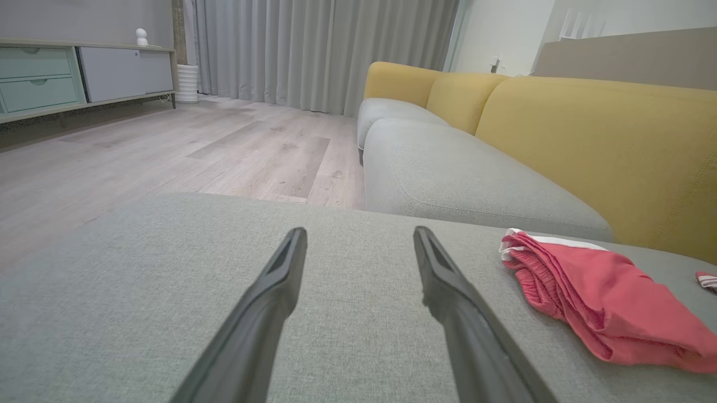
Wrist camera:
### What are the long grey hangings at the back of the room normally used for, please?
Curtains are normally used to block light and give privacy.

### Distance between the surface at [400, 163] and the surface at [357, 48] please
3.00 m

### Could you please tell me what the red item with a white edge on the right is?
It is a folded piece of clothing.

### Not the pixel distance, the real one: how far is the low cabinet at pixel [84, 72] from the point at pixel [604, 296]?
2.40 m

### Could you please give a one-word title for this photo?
Lounge

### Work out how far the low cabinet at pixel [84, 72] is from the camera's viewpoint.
1.51 m

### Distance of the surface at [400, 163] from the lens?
0.78 m

